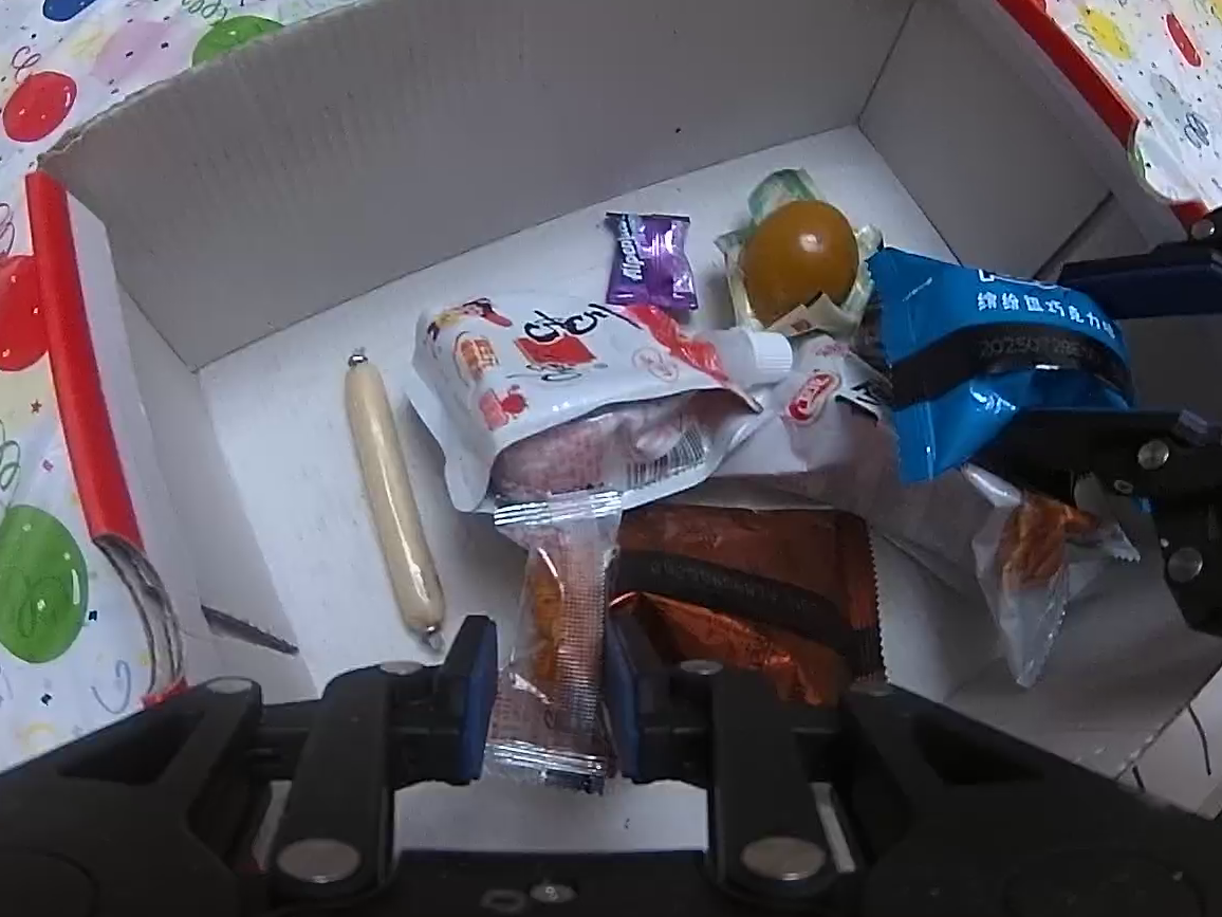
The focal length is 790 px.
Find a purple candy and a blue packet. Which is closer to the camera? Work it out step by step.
Purple candy: at (651, 259), depth ≈ 25.4 cm
Blue packet: at (963, 323), depth ≈ 17.1 cm
Compare the depths: 17.1 < 25.4
Answer: blue packet
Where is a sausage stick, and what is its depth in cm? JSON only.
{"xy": [392, 492], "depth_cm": 22.6}
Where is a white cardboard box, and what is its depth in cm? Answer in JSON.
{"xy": [519, 79], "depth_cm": 20.1}
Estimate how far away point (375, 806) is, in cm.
6.8
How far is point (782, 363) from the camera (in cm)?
22.7
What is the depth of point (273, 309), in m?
0.236
